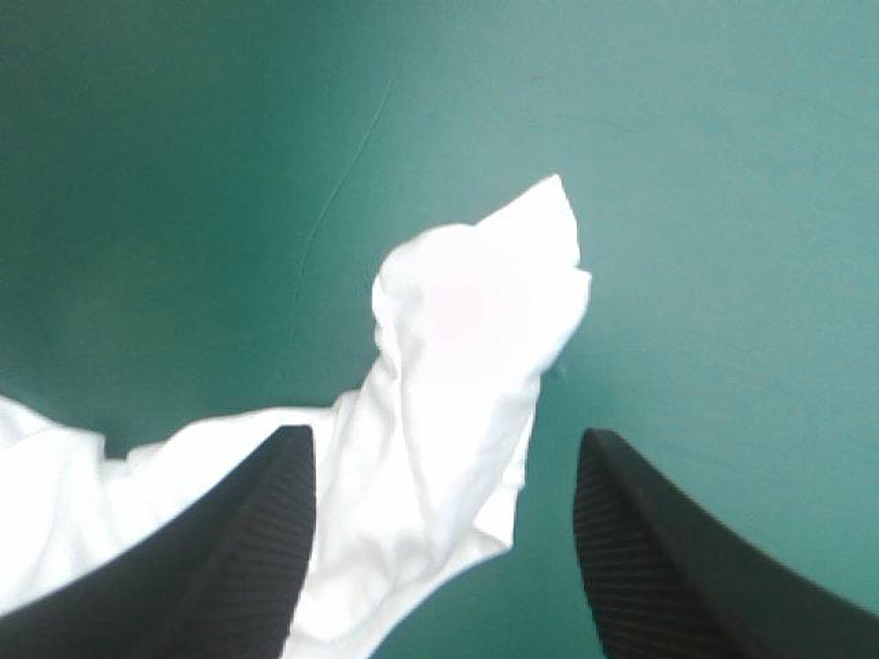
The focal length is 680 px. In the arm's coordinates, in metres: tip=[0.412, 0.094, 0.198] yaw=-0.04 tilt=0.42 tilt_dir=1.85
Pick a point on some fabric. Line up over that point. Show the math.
Fabric: pixel (422, 449)
Where the gripper would land: (478, 416)
Offset right in the image ~ -0.017 m
Offset up in the image ~ -0.011 m
Image right, in the arm's axes = (cos(yaw), sin(yaw)) = (cos(-0.04), sin(-0.04)) = (0.999, -0.040)
Image up, in the arm's axes = (-sin(yaw), cos(yaw)) = (0.040, 0.999)
Move = offset right * image right + offset up * image up = -0.017 * (0.999, -0.040) + (-0.011) * (0.040, 0.999) = (-0.017, -0.010) m
New position = tip + move = (0.412, 0.094) + (-0.017, -0.010) = (0.395, 0.084) m
Distance to move = sqrt((-0.017)**2 + (-0.010)**2) = 0.01972 m
Lined up to begin with (within 0.02 m)? 0.01972 < 0.02, so yes
